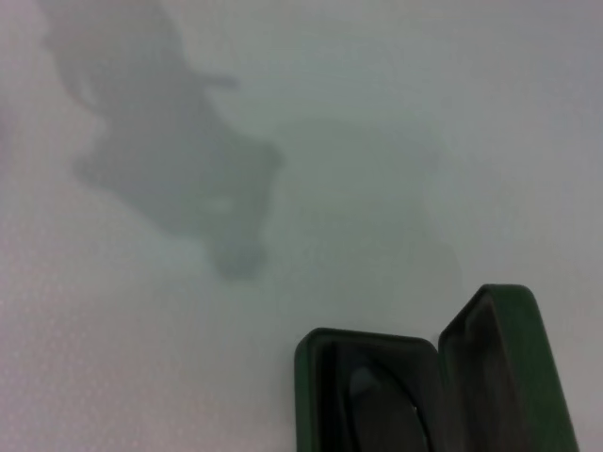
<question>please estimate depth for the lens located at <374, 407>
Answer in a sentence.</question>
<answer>I'd say 201 millimeters.</answer>
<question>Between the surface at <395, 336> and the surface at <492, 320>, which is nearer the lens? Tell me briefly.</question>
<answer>The surface at <492, 320>.</answer>
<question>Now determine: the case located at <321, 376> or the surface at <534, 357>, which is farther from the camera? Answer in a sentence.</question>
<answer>The farther one is the case located at <321, 376>.</answer>
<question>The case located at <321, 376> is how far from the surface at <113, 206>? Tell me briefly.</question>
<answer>Roughly 94 millimeters.</answer>
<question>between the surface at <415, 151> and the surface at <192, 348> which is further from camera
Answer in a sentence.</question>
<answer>That would be the surface at <415, 151>.</answer>
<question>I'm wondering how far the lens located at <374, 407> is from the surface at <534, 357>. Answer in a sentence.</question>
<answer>I get 61 millimeters.</answer>
